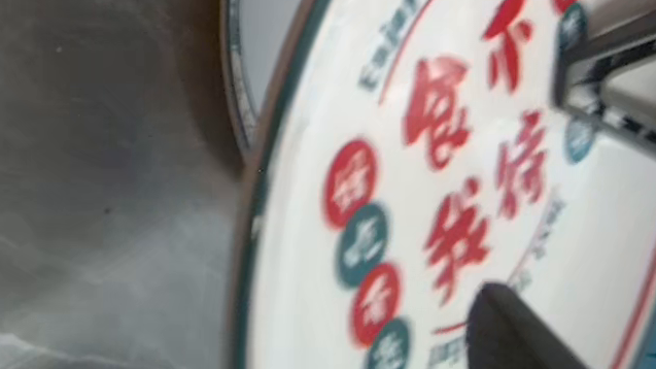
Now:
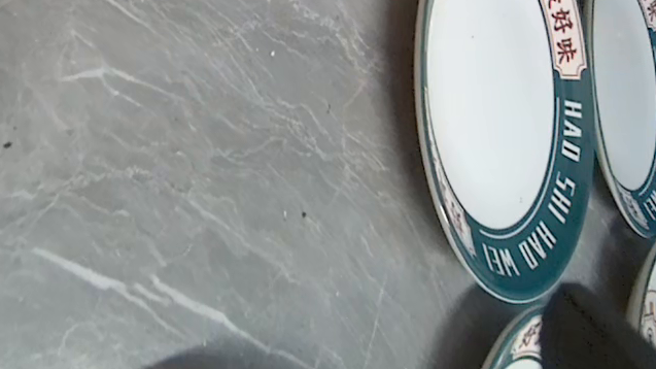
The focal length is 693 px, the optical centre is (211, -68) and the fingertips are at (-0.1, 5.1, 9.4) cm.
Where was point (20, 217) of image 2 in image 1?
out of view
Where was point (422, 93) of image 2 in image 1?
[229, 60]
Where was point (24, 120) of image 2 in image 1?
out of view
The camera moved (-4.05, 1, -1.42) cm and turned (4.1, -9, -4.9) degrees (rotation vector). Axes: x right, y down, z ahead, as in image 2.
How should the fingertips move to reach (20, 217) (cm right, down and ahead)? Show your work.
Same point in image 1: out of view, so can't triangulate
Depth by eye ≈ 17.9 cm
Right of the camera ≈ -4.9 cm
Down from the camera ≈ 6.9 cm
From the fingertips = (right, down, depth) - fingertips = (-4.9, 6.9, 17.9) - (-0.1, 5.1, 9.4) = (-4.8, 1.8, 8.5) cm
Between the fingers? no
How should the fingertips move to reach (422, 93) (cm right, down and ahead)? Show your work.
Same point in image 1: (229, 60)
Lens distortion: small
Corrected for the turn = (229, 60) rotated by (-4.1, 9, 4.9) degrees = (327, 120)
Shift in x = 327 - 422 = -95 px
Pixels from centre = 327 - 211 = 116 px
Depth = (focal length × move right - pixels from centre × move ahead) / shift = (693 × (-4.05) - 116 × (-1.42)) / (-95) = (-2806.65 - (-164.72)) / (-95) = -2641.93 / (-95) = 27.8 cm
Right of the camera ≈ 8.5 cm
Down from the camera ≈ 6.1 cm
From the fingertips = (right, down, depth) - fingertips = (8.5, 6.1, 27.8) - (-0.1, 5.1, 9.4) = (8.6, 1.0, 18.4) cm
Between the fingers? no
